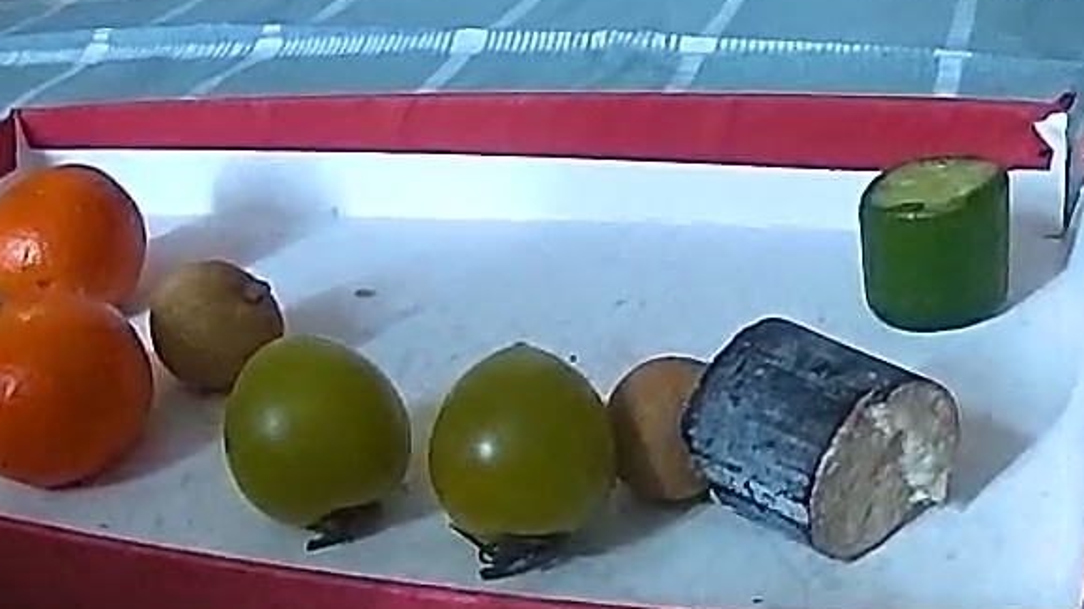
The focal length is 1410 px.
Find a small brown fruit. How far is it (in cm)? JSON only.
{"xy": [649, 405], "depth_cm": 25.3}
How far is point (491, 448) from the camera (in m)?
0.241
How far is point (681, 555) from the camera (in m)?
0.248
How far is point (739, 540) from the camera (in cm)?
25.0
